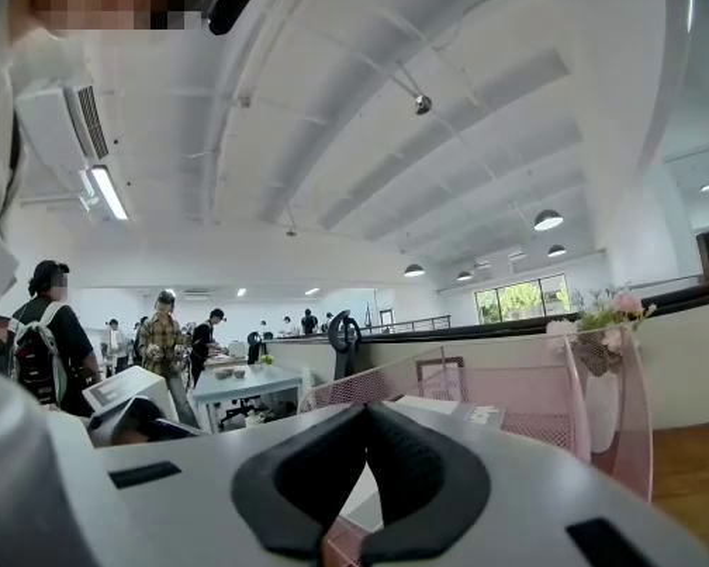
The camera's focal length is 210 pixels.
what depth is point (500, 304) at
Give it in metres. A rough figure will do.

It's about 5.16 metres away.

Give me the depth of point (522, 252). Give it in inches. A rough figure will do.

Maybe 185 inches.

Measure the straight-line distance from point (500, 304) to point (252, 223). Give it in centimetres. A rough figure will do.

It comes to 665 centimetres.

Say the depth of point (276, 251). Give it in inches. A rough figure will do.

Roughly 180 inches.

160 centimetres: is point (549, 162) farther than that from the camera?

Yes.

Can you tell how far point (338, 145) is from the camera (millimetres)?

Somewhere near 2866 millimetres.

